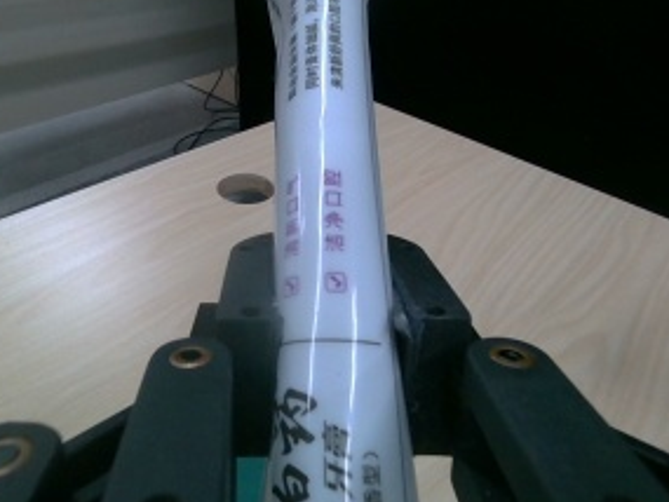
Give the depth of the surface at (423,285) relative to the camera. Give it in centimetres. Roughly is fine. Digits only.
9
Report the depth value at the white printed tube located at (329,254). Give it in centimetres. Roughly is fine. Digits only.
8
Estimate how far from the lens the surface at (41,158) is. Give it in centimetres. Roughly is fine. Digits only.
160
